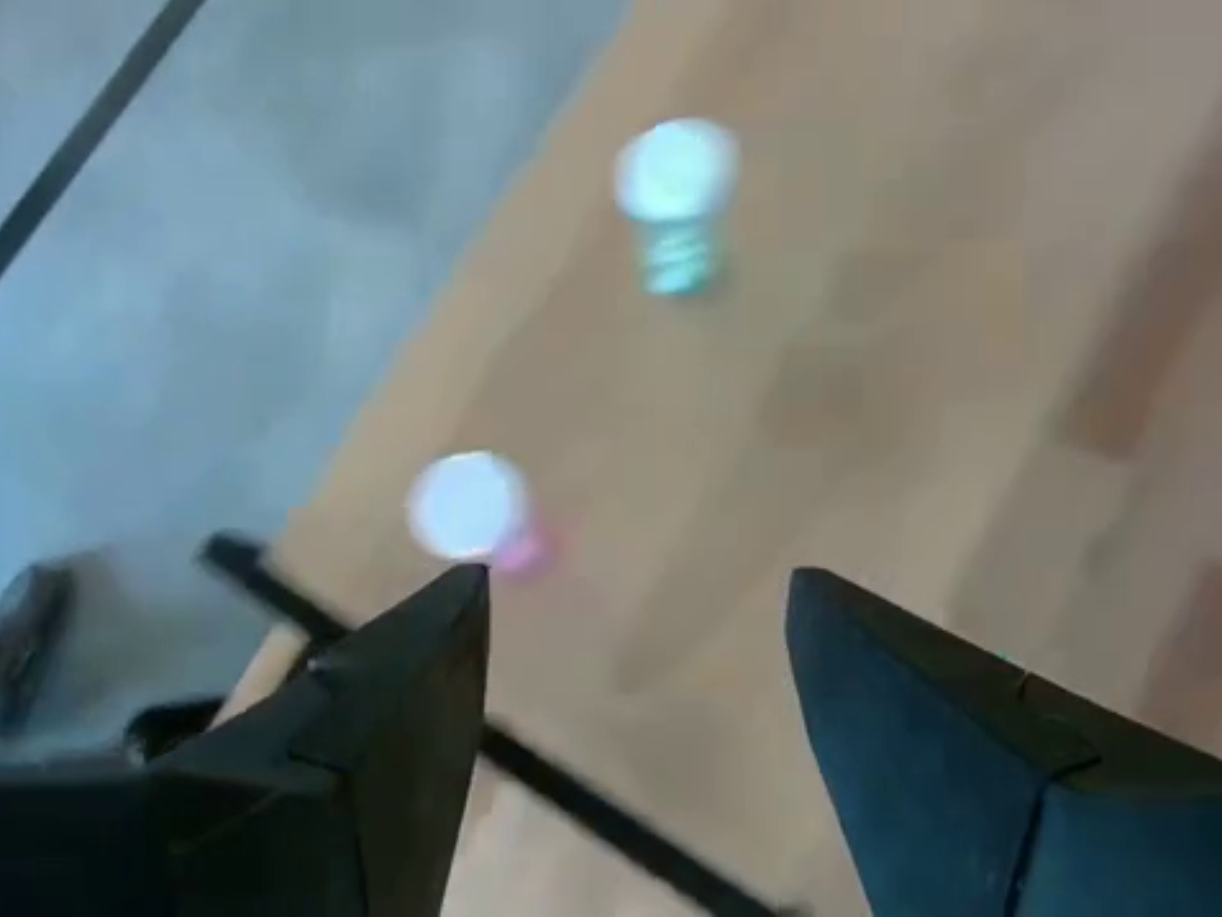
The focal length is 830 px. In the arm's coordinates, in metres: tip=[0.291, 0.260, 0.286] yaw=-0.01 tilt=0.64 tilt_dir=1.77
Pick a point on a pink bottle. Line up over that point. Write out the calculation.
Pink bottle: at (472, 508)
Spot straight below the gripper: (690, 659)
Offset right in the image ~ -0.050 m
Offset up in the image ~ 0.034 m
Image right, in the arm's axes = (cos(yaw), sin(yaw)) = (cos(-0.01), sin(-0.01)) = (1.000, -0.010)
Image up, in the arm's axes = (-sin(yaw), cos(yaw)) = (0.010, 1.000)
Move = offset right * image right + offset up * image up = -0.050 * (1.000, -0.010) + 0.034 * (0.010, 1.000) = (-0.050, 0.035) m
New position = tip + move = (0.291, 0.260) + (-0.050, 0.035) = (0.241, 0.295) m
Distance to move = sqrt((-0.050)**2 + 0.035**2) = 0.061 m
Lined up to begin with (within 0.02 m)? 0.061 >= 0.02, so no
